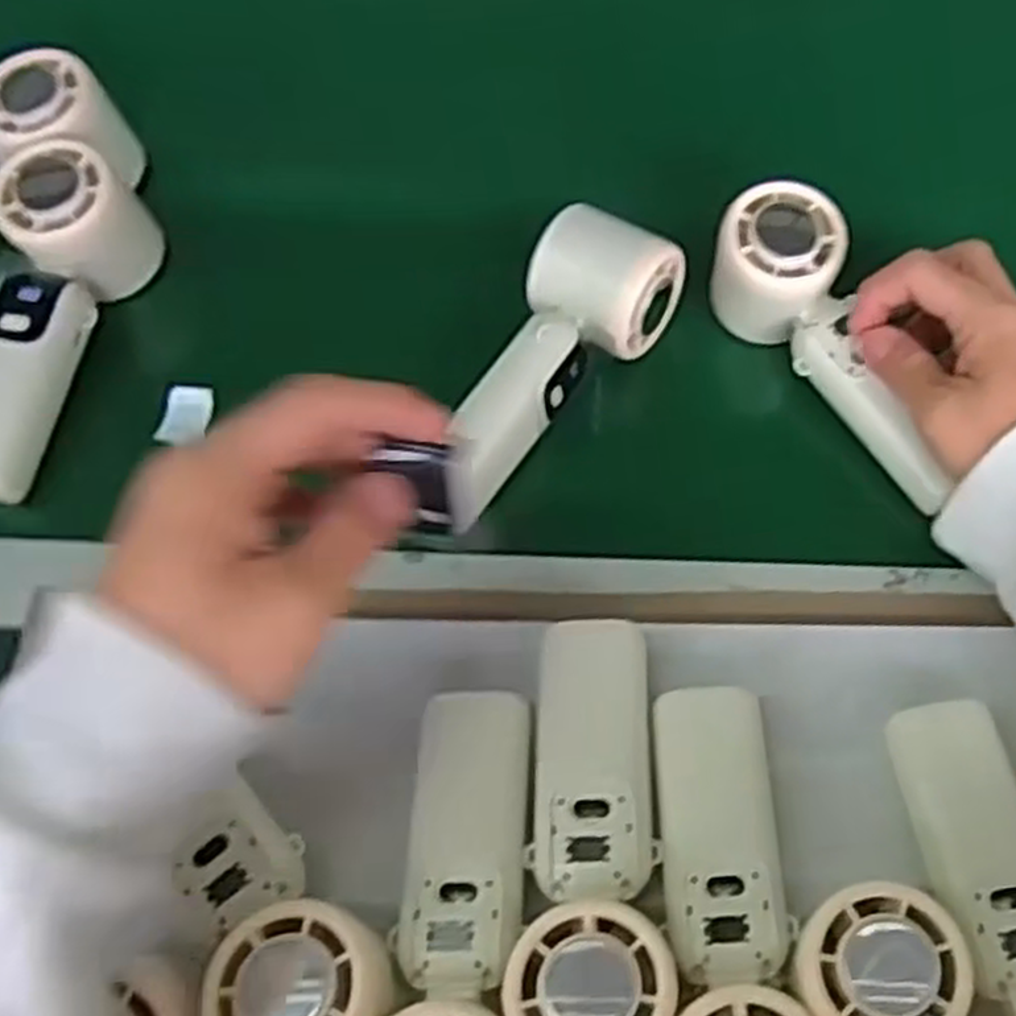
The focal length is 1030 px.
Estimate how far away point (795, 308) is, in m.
0.456
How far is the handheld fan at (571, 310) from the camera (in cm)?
46.0
